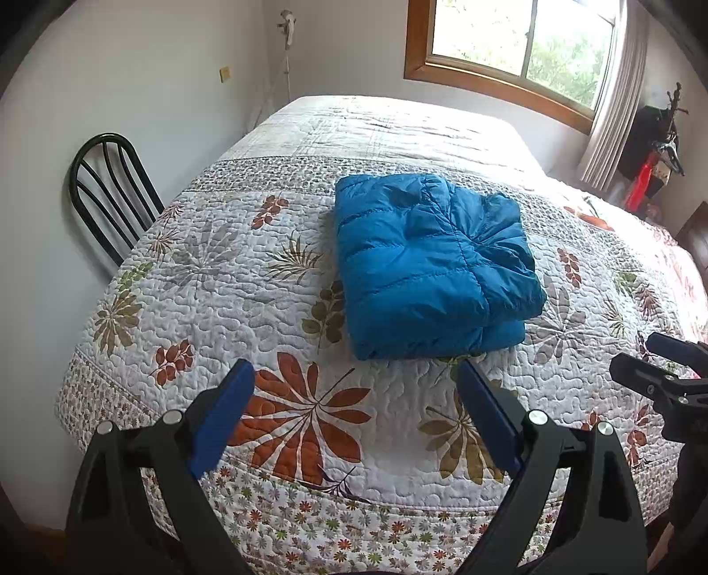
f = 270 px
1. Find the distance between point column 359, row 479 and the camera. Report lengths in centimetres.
23.4 cm or so.
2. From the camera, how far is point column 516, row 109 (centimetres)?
The camera is 132.1 cm from point column 516, row 109.
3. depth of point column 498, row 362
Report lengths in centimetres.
I'd say 30.8 cm.
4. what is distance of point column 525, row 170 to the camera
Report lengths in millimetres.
About 628 mm from the camera.
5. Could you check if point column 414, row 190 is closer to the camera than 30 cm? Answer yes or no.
No
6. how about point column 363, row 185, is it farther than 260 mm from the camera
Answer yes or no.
Yes
